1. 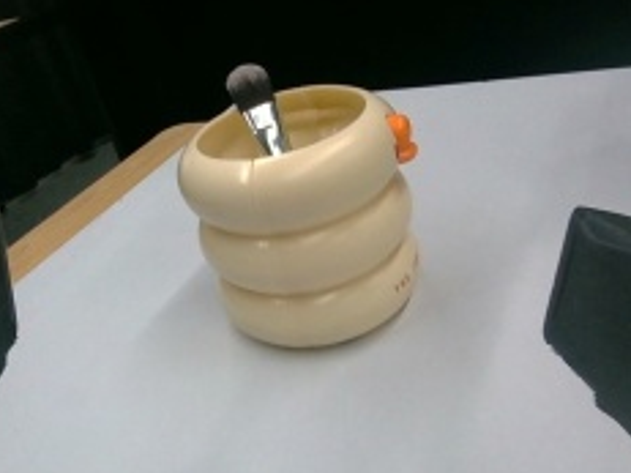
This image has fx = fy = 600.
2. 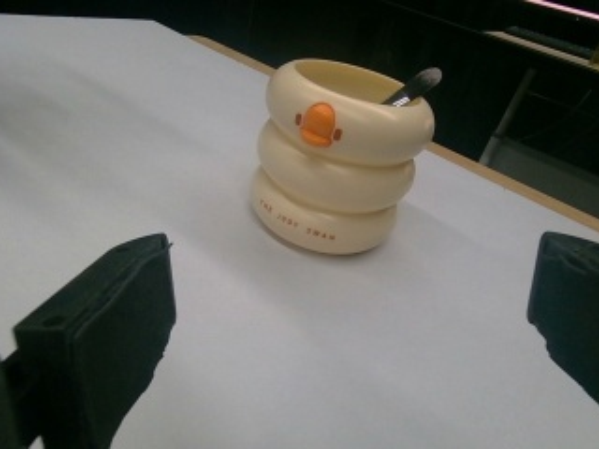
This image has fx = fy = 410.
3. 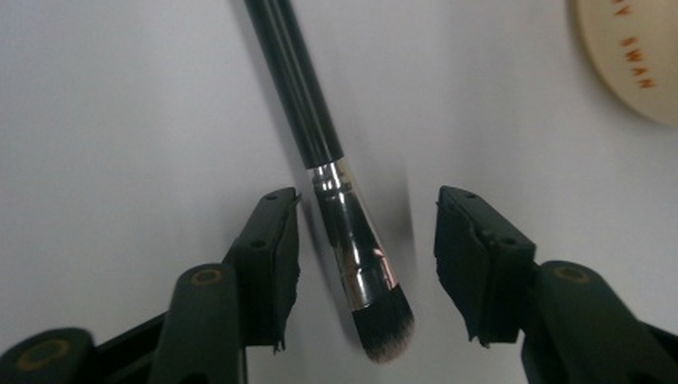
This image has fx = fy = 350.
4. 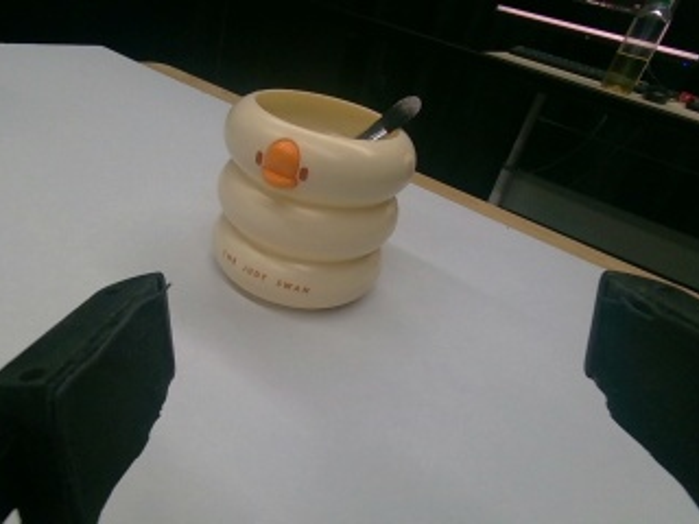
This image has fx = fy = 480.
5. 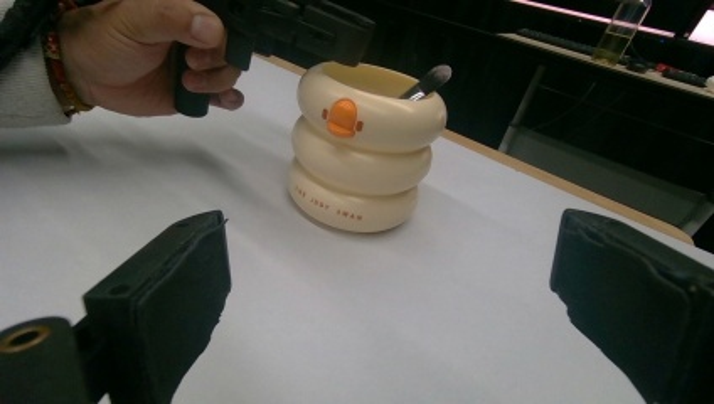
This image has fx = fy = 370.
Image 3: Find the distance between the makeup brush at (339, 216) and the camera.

10.5 cm

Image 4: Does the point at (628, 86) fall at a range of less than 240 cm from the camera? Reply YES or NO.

YES

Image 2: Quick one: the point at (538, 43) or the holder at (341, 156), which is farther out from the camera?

the point at (538, 43)

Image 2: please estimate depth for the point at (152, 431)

15.2 cm

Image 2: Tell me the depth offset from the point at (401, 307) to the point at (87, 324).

-17.7 cm

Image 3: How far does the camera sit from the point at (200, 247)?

10.5 cm

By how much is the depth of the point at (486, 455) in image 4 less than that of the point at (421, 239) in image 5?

6.4 cm

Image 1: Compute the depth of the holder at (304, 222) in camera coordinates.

24.6 cm

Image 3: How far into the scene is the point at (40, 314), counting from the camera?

9.8 cm

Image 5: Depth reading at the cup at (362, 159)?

22.7 cm

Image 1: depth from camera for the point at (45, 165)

236.7 cm

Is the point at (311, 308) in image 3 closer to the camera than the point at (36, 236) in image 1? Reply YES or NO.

YES

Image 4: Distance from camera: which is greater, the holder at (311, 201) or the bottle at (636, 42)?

the bottle

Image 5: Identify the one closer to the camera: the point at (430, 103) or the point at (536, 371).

the point at (536, 371)

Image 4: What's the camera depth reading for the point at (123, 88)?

51.6 cm

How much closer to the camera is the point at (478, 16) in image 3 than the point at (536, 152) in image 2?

145.6 cm

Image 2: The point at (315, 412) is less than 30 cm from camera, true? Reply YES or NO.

YES

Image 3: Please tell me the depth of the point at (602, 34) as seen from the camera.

10.4 cm

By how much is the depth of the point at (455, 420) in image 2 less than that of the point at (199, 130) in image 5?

16.5 cm

